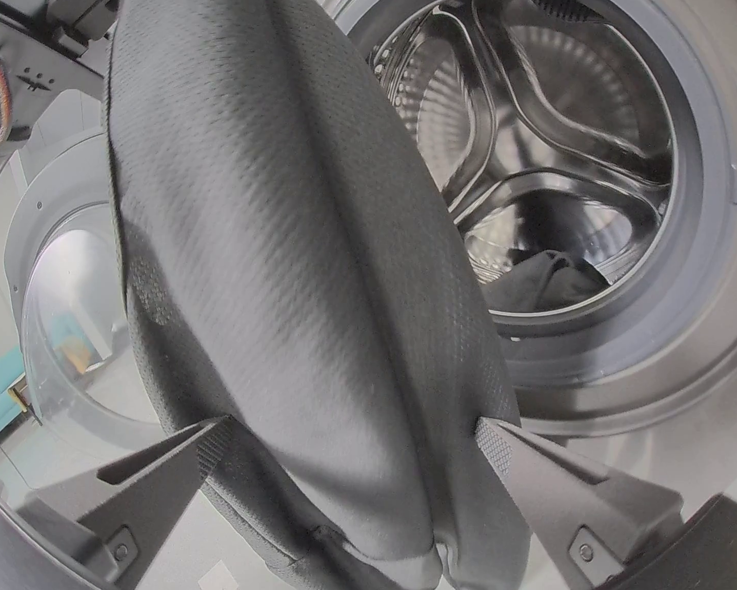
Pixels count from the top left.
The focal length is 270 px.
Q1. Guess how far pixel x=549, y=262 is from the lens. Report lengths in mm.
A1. 286 millimetres

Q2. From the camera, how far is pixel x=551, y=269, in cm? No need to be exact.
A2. 28 centimetres

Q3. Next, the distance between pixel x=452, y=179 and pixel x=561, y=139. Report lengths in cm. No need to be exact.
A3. 19 centimetres

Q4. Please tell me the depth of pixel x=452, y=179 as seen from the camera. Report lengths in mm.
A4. 437 millimetres

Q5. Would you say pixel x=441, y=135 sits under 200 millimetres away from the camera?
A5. no

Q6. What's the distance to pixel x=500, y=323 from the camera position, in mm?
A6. 273 millimetres

